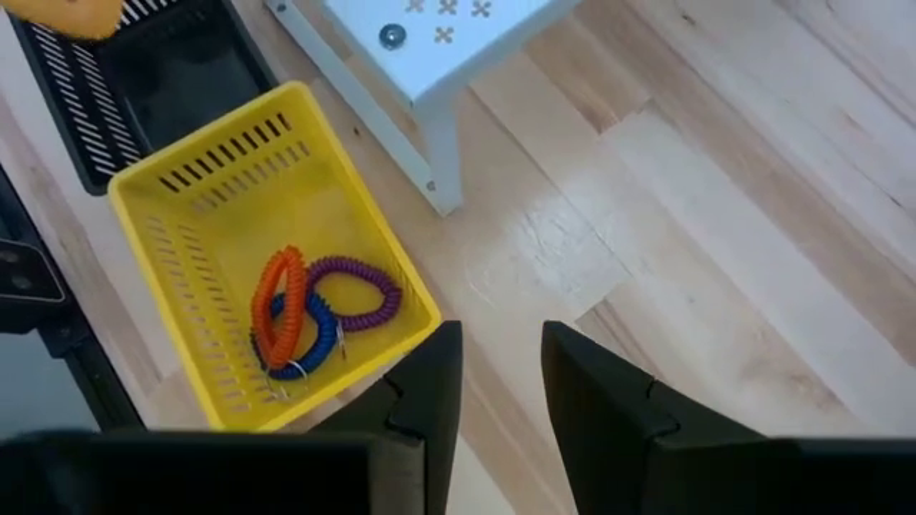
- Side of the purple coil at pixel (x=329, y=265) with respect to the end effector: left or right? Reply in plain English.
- left
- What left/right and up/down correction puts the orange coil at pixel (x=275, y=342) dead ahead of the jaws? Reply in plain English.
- Just 112mm left and 78mm down.
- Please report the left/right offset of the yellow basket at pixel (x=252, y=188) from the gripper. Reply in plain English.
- From here, 138mm left.
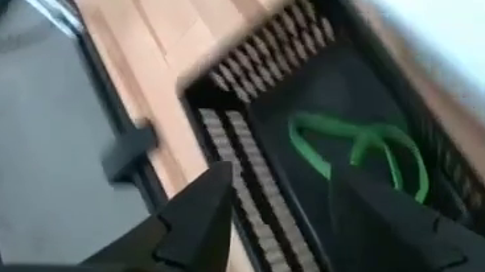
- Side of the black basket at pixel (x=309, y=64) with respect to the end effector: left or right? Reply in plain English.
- right
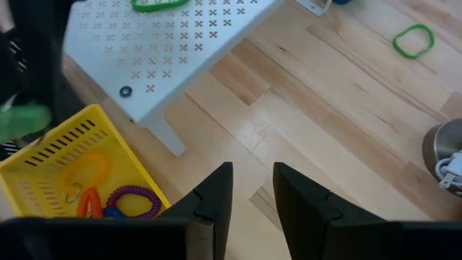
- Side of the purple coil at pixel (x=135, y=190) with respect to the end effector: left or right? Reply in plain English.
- left
